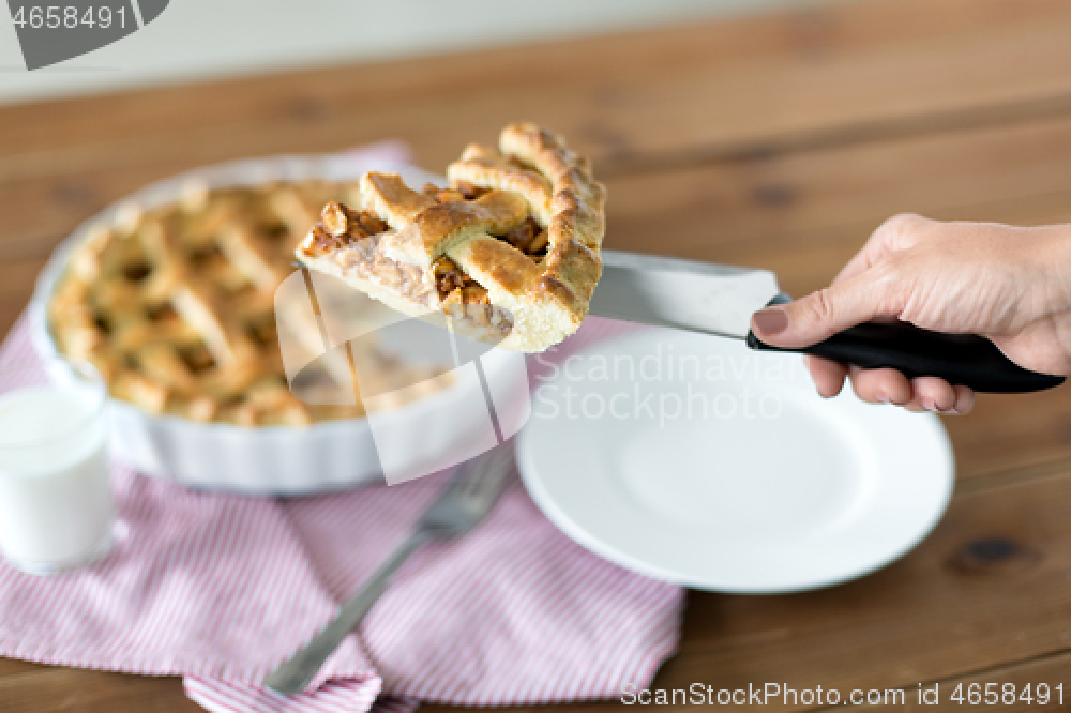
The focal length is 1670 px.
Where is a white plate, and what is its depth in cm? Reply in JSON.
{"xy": [729, 467], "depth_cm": 80.2}
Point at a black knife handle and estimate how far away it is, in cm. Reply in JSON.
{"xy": [926, 356], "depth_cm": 68.4}
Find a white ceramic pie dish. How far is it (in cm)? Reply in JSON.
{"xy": [262, 446], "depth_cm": 78.4}
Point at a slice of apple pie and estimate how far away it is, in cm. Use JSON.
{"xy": [476, 240], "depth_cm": 64.3}
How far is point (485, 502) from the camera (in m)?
0.790
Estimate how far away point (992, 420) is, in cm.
83.0
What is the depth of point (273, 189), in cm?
94.2
